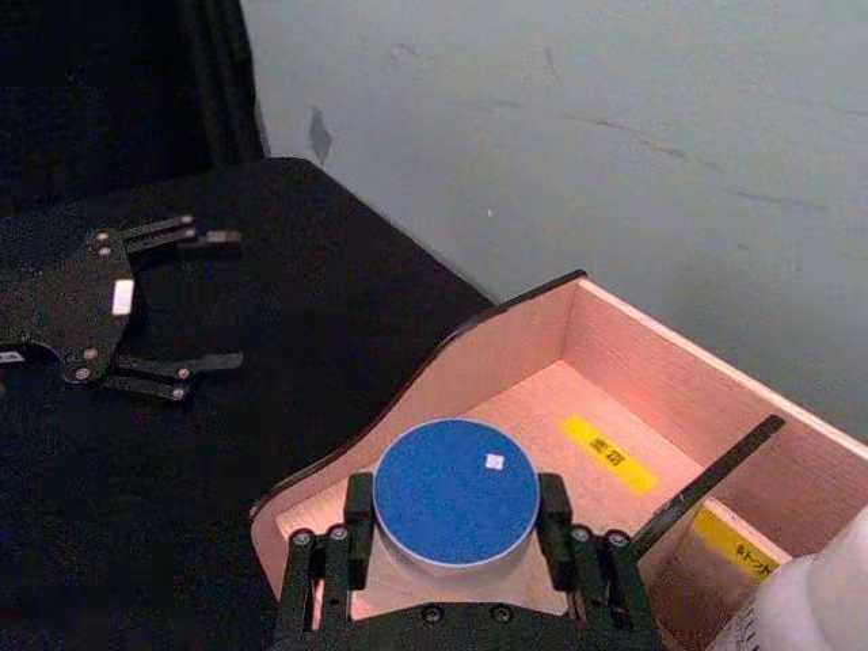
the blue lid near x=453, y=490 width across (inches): 1.8
